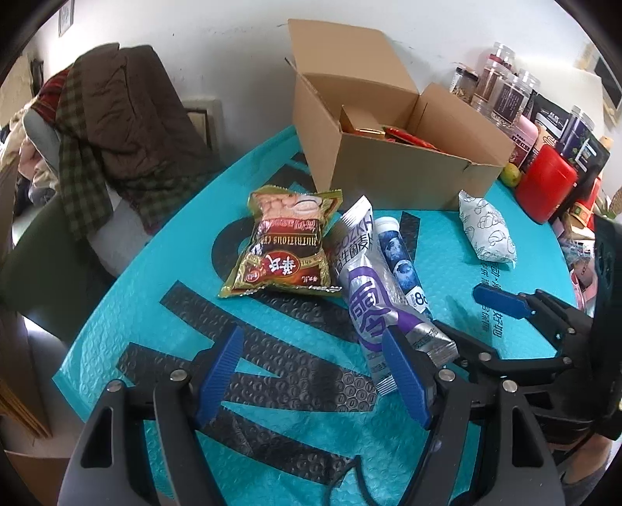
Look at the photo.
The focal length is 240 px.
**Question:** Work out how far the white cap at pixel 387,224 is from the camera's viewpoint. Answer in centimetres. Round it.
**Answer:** Around 20 cm.

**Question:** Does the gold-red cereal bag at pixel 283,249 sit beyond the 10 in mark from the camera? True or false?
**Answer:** false

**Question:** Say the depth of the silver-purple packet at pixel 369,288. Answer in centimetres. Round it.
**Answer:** Estimated at 14 cm.

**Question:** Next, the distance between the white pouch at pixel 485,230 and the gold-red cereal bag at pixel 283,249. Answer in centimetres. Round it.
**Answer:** It comes to 22 cm.

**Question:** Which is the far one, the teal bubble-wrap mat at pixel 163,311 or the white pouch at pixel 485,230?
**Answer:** That's the white pouch.

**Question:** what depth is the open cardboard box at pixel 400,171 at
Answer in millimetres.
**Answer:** About 199 mm from the camera.

